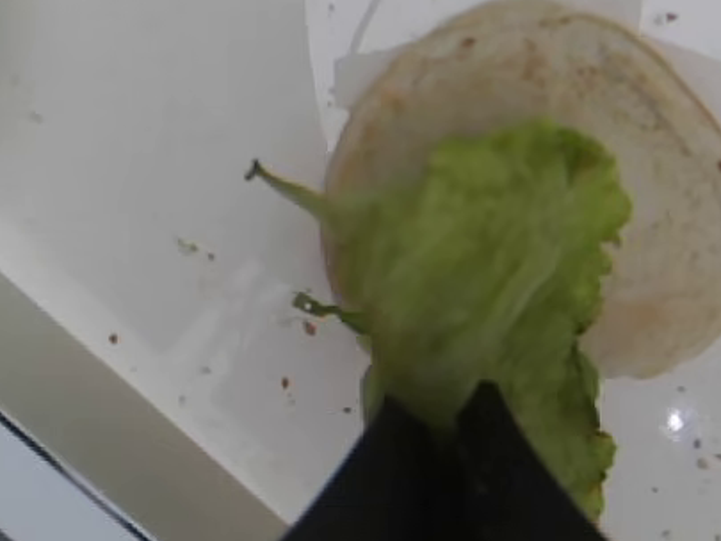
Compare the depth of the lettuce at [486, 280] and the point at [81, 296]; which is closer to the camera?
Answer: The lettuce at [486, 280]
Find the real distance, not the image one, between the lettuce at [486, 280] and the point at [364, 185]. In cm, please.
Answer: 7.3cm
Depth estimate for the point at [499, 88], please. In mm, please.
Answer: 169mm
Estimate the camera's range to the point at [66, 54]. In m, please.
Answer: 0.197m
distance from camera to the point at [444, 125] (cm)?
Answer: 17.4cm
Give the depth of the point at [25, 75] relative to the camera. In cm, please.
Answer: 20.1cm
